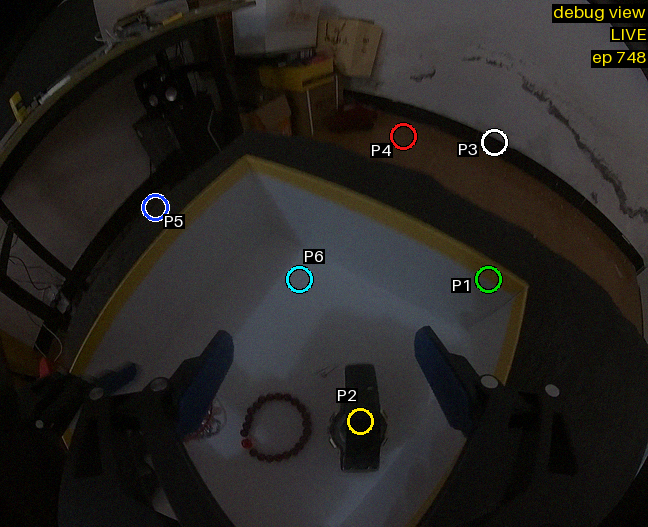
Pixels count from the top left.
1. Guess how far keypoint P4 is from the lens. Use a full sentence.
The scene depth at keypoint P4 is 1.130 m.
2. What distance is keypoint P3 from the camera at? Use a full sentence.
Keypoint P3 has a depth from the camera of 1.004 m.
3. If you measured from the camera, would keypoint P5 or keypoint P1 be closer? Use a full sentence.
Weighing keypoint P5 against keypoint P1 for camera distance, the nearer is keypoint P1.
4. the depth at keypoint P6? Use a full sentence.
Keypoint P6 lies at roughly 0.244 m from the camera.
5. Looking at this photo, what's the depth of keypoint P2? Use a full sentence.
Measured from the camera, keypoint P2 is 0.129 m away.
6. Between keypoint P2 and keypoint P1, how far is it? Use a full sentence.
Between keypoint P1 and keypoint P2, the distance is 0.119 m.
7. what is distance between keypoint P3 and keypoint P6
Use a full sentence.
Keypoint P6 lies at a distance from keypoint P3 of about 1.400 m.
